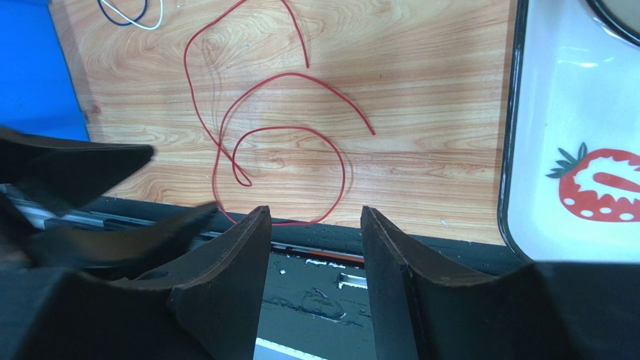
1. Taking depth into account, what's the distance between point [331, 179] and point [354, 82]? [mm] Tell me briefly.
Just about 83 millimeters.
2. Tell me which of point [302, 30] and point [594, 292] sits nearer to the lens. Tell me briefly.
point [594, 292]
3. More than 180 millimeters between the camera and point [331, 179]?
Yes.
4. What's the z-distance of point [128, 108] from the camera? [mm] Tell me briefly.
Maybe 364 millimeters.
